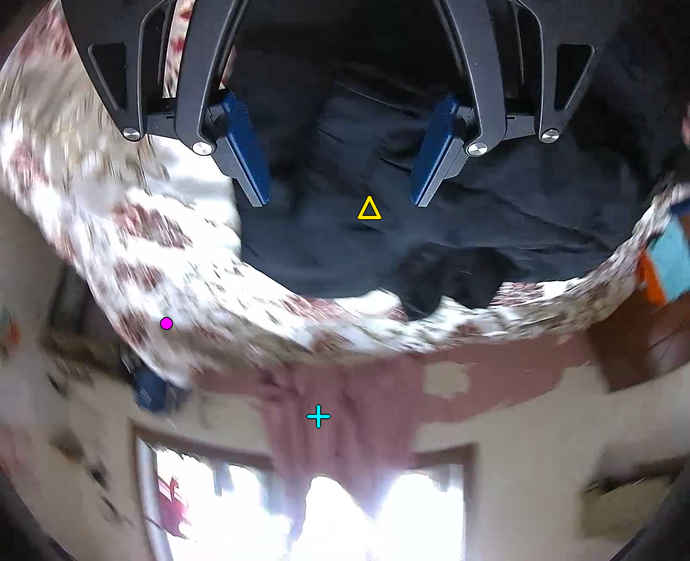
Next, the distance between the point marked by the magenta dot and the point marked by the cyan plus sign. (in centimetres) ~66.8 cm.
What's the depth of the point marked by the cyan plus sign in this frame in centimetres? ~93.9 cm.
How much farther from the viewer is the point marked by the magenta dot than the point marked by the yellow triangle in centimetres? ~56.7 cm.
